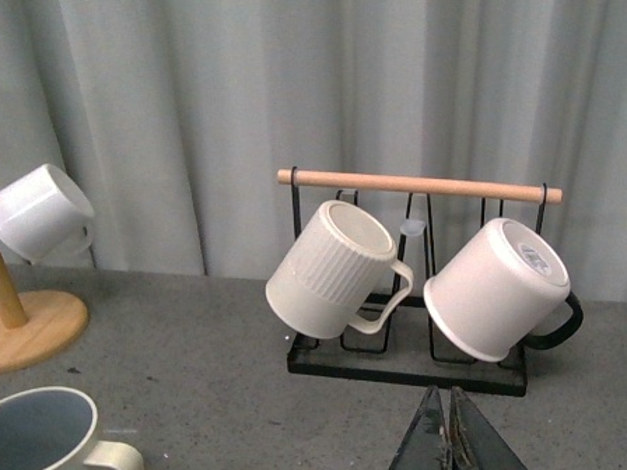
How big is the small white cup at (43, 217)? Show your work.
Physical size ≈ 8.2 cm
Endpoints: (2, 241), (84, 195)
Apparent size = √((84 − 2)² + (241 − 195)²) = 94 px
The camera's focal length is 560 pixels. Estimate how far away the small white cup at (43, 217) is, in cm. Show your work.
Distance = focal length × physical size ÷ apparent size = 560 × 8.2 ÷ 94 = 48.9 cm
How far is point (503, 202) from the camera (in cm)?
51.5
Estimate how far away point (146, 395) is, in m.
0.507
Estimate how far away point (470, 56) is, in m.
0.577
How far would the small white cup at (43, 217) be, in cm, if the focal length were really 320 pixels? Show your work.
Distance = focal length × physical size ÷ apparent size = 320 × 8.2 ÷ 94 = 27.9 cm
